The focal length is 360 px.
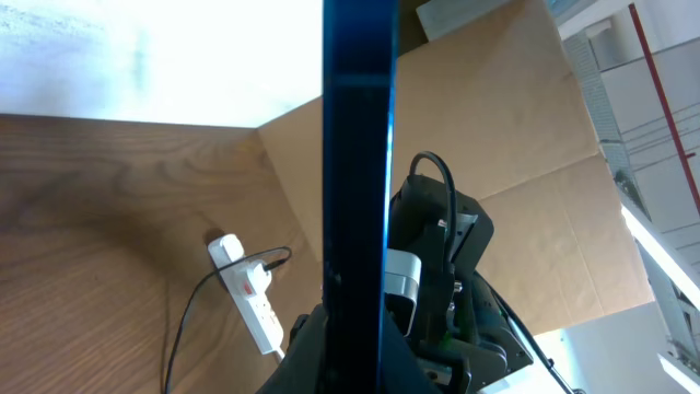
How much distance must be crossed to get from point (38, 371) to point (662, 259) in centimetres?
350.7

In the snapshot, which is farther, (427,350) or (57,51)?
(57,51)

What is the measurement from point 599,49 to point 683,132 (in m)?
0.860

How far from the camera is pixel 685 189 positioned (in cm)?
264.0

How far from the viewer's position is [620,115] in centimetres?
267.1

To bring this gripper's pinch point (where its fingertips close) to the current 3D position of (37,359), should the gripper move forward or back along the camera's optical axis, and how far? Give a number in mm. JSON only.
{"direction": "forward", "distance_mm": 196}

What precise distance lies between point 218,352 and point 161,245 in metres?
0.169

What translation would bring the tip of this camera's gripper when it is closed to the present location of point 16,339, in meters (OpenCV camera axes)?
(-0.270, 0.081, 0.189)

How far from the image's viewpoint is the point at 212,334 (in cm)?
49.7

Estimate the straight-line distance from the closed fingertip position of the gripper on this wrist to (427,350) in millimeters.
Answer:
124

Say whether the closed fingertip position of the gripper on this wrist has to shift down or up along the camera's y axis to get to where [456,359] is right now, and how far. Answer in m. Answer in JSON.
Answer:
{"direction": "down", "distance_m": 0.057}

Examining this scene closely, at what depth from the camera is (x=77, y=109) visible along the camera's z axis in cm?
41.5

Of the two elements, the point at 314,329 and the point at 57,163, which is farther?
the point at 57,163

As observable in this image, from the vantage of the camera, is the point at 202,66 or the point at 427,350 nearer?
the point at 427,350

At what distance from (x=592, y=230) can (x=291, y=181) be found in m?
0.788

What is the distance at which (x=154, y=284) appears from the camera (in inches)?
17.20

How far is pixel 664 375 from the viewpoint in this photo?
321.6 centimetres

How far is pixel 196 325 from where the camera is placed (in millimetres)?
475

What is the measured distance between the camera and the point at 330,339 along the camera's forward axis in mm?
62

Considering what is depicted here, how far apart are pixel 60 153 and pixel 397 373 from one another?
0.471 metres

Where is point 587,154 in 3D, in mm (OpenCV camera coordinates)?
(566, -102, 848)

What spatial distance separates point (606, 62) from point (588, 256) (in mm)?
2615

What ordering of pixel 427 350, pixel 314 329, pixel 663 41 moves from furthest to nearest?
pixel 663 41 > pixel 427 350 > pixel 314 329

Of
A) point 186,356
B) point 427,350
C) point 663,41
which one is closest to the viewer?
point 427,350

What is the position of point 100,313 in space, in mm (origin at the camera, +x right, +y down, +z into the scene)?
(-256, 118, 356)

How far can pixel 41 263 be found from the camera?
323mm

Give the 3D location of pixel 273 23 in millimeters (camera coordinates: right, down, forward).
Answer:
(-102, -224, 456)
